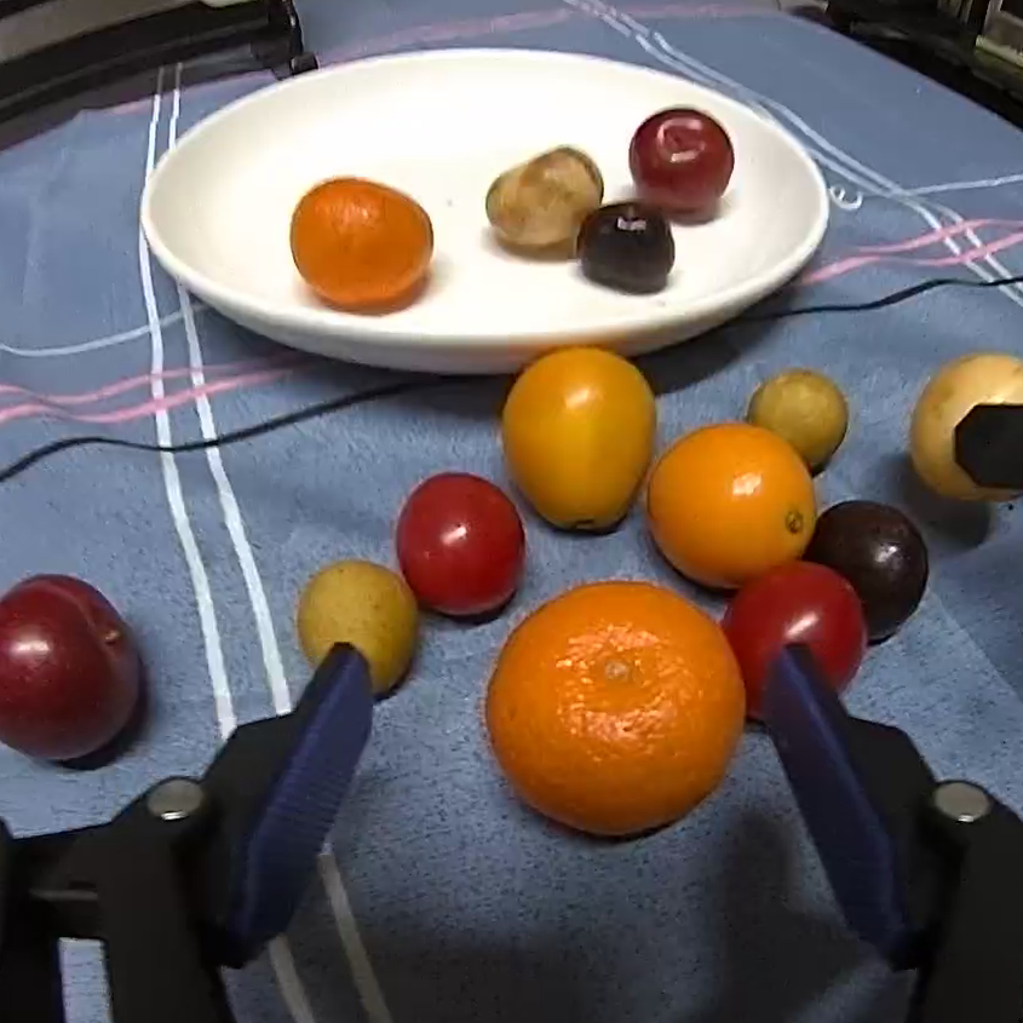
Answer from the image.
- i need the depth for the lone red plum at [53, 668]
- roughly 11.2 cm
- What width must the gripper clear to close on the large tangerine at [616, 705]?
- roughly 4.5 cm
